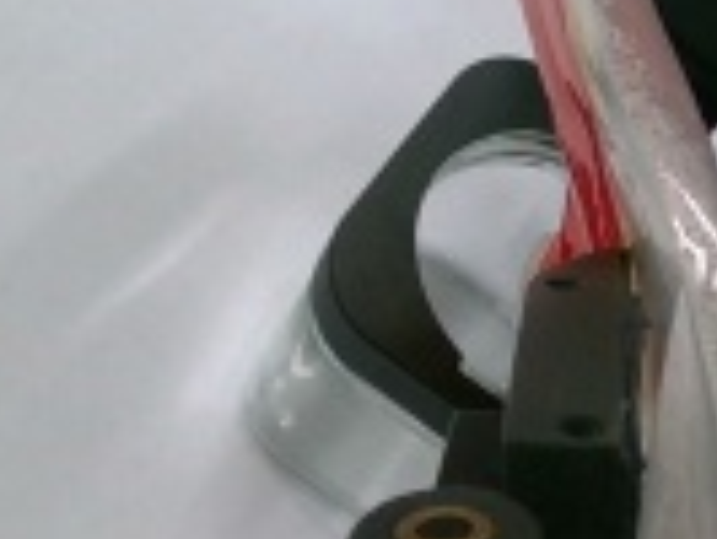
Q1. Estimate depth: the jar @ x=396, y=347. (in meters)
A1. About 0.203 m.

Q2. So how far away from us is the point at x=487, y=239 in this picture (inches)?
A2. That's 12.3 in.

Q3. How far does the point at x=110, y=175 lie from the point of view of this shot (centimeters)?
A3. Its depth is about 29.2 cm.

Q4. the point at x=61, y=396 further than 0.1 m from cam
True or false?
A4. True.

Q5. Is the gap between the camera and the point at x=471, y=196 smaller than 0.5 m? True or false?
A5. True.

